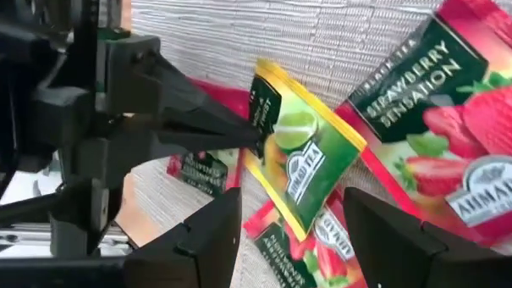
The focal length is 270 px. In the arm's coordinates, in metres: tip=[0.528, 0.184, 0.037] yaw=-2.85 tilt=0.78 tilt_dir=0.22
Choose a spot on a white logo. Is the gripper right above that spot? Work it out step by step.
White logo: at (500, 176)
Going straight down, the gripper lands at: (332, 178)
Gap right in the picture ≈ 0.057 m
Gap up in the picture ≈ 0.015 m
Picture right, in the arm's axes = (cos(yaw), sin(yaw)) = (cos(-2.85), sin(-2.85)) = (-0.958, -0.287)
Picture up, in the arm's axes = (-sin(yaw), cos(yaw)) = (0.287, -0.958)
Move = gap right · picture right + gap up · picture up = 0.057 · (-0.958, -0.287) + 0.015 · (0.287, -0.958) = (-0.050, -0.031) m
Target = tip + move = (0.528, 0.184) + (-0.050, -0.031) = (0.478, 0.153) m
Distance to move = √((-0.050)² + (-0.031)²) = 0.059 m
Lined up (within 0.02 m)? 0.059 ≥ 0.02, so no
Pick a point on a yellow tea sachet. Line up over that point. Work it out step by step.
Yellow tea sachet: at (311, 145)
Going straight down, the gripper lands at: (332, 178)
Gap right in the picture ≈ -0.015 m
Gap up in the picture ≈ 0.013 m
Picture right, in the arm's axes = (cos(yaw), sin(yaw)) = (cos(-2.85), sin(-2.85)) = (-0.958, -0.287)
Picture up, in the arm's axes = (-sin(yaw), cos(yaw)) = (0.287, -0.958)
Move = gap right · picture right + gap up · picture up = -0.015 · (-0.958, -0.287) + 0.013 · (0.287, -0.958) = (0.018, -0.008) m
Target = tip + move = (0.528, 0.184) + (0.018, -0.008) = (0.546, 0.176) m
Distance to move = √(0.018² + (-0.008)²) = 0.01970 m
Lined up to begin with (within 0.02 m)? 0.01970 < 0.02, so yes
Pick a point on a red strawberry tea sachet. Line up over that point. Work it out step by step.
Red strawberry tea sachet: at (314, 264)
Going straight down, the gripper lands at: (332, 178)
Gap right in the picture ≈ -0.008 m
Gap up in the picture ≈ -0.053 m
Picture right, in the arm's axes = (cos(yaw), sin(yaw)) = (cos(-2.85), sin(-2.85)) = (-0.958, -0.287)
Picture up, in the arm's axes = (-sin(yaw), cos(yaw)) = (0.287, -0.958)
Move = gap right · picture right + gap up · picture up = -0.008 · (-0.958, -0.287) + (-0.053) · (0.287, -0.958) = (-0.008, 0.053) m
Target = tip + move = (0.528, 0.184) + (-0.008, 0.053) = (0.520, 0.237) m
Distance to move = √((-0.008)² + 0.053²) = 0.054 m
Lined up to begin with (within 0.02 m)? 0.054 ≥ 0.02, so no
